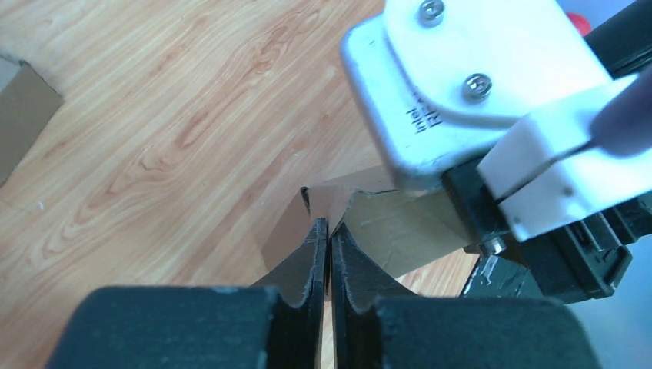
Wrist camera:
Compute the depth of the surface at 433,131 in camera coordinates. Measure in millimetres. ~69 millimetres
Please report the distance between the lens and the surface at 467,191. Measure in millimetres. ~68 millimetres
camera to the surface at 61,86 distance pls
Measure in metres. ~0.343 metres
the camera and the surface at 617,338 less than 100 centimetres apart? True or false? true
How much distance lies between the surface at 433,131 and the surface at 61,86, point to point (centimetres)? ~42.0 centimetres
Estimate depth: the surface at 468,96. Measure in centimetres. ~6.6 centimetres
